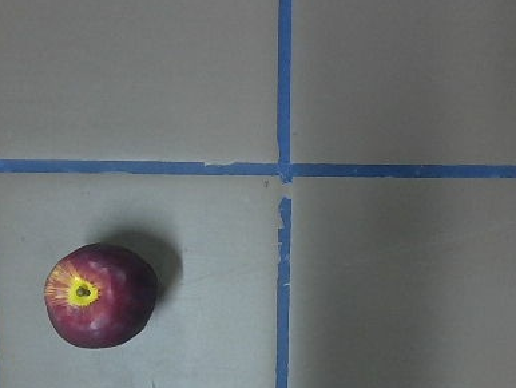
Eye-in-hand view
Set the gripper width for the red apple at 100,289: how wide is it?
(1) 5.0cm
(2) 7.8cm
2
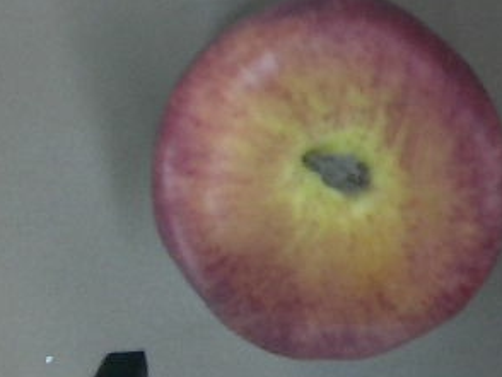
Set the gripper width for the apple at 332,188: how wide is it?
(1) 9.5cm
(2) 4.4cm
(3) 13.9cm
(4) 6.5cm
4
